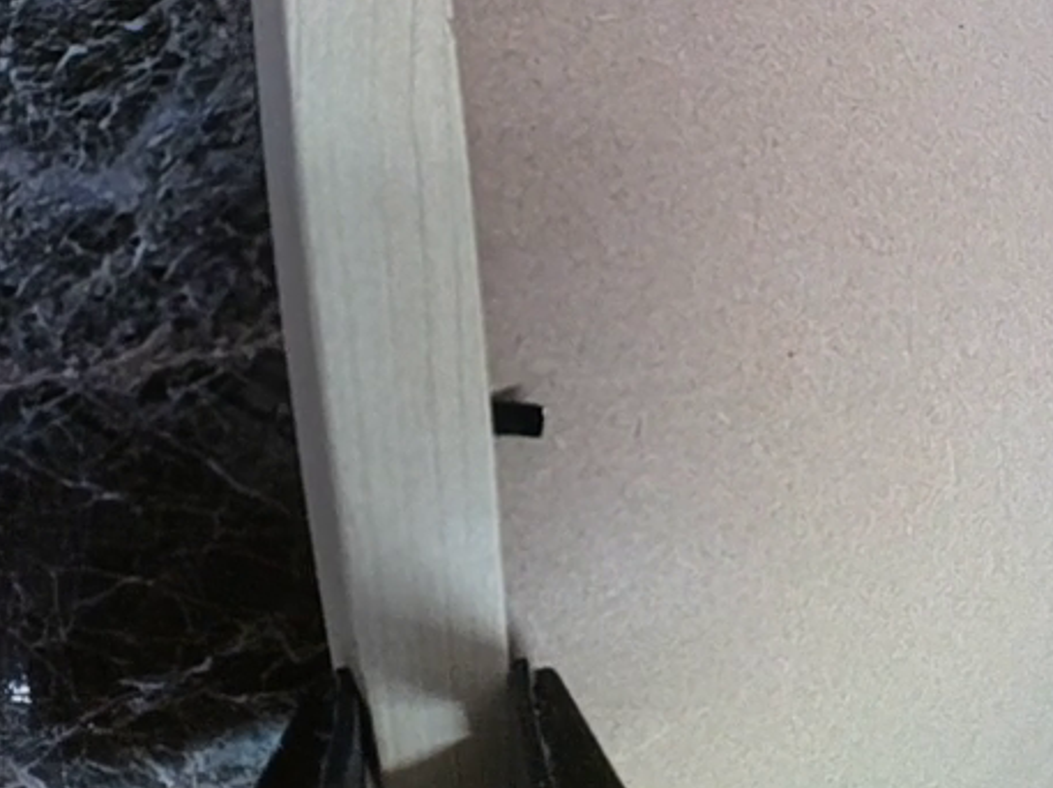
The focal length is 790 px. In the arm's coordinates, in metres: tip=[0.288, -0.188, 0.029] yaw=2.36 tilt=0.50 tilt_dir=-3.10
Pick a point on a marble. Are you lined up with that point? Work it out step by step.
Marble: pixel (10, 584)
Where the gripper would land: (436, 706)
Gap right in the picture ≈ -0.054 m
Gap up in the picture ≈ 0.016 m
Picture right, in the arm's axes = (cos(yaw), sin(yaw)) = (cos(2.36), sin(2.36)) = (-0.710, 0.704)
Picture up, in the arm's axes = (-sin(yaw), cos(yaw)) = (-0.704, -0.710)
Move = gap right * picture right + gap up * picture up = -0.054 * (-0.710, 0.704) + 0.016 * (-0.704, -0.710) = (0.027, -0.049) m
New position = tip + move = (0.288, -0.188) + (0.027, -0.049) = (0.315, -0.237) m
Length of the move = sqrt(0.027^2 + (-0.049)^2) = 0.056 m
Lined up (within 0.02 m)? 0.056 >= 0.02, so no
